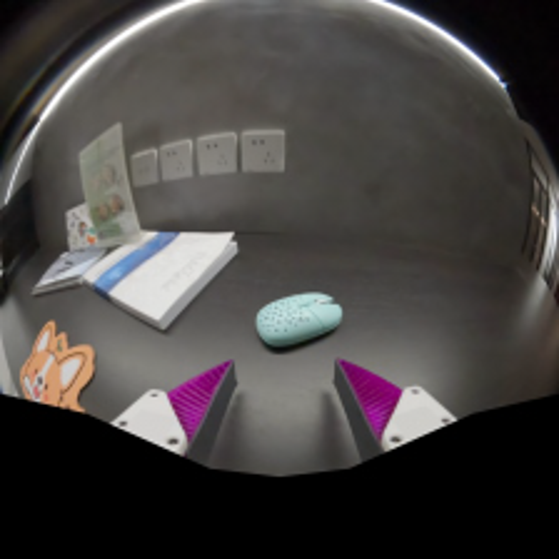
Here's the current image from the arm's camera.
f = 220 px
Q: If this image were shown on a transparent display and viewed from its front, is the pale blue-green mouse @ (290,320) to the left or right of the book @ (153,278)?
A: Right
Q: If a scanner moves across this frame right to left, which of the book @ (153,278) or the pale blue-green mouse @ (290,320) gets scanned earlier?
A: The pale blue-green mouse
